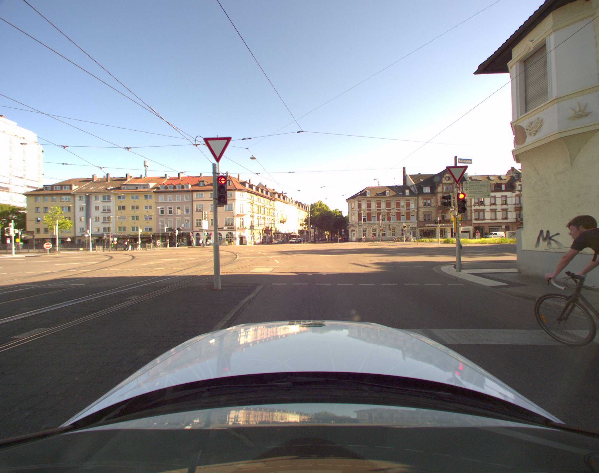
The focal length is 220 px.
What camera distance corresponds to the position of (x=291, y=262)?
12573 millimetres

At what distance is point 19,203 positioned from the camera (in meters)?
76.9

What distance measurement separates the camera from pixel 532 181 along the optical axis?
7.18 meters

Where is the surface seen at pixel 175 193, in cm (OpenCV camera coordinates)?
(-3358, -1078, 5848)

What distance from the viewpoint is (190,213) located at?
58412mm

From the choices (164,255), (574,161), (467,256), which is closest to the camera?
(574,161)

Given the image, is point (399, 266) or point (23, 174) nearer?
point (399, 266)

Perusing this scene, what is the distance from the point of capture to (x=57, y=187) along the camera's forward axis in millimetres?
59587

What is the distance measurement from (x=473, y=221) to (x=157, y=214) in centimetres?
8118

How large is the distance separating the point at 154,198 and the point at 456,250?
66.1 meters

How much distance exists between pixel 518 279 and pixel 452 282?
6.44ft

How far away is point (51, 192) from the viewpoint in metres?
58.7

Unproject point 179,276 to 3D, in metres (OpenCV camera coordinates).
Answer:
(-4.67, 1.53, 8.40)

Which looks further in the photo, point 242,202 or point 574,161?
point 242,202

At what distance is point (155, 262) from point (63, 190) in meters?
72.6

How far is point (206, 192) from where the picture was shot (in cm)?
5825

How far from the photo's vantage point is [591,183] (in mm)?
5699

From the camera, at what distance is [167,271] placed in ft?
31.9

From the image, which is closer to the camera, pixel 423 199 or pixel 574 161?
pixel 574 161

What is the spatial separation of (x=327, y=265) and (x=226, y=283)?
17.9 feet

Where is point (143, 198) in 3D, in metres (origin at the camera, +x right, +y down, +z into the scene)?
(-42.08, -9.61, 58.98)

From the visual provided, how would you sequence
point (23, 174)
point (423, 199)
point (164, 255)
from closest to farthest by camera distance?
point (164, 255) < point (423, 199) < point (23, 174)

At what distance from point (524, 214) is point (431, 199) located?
186 feet
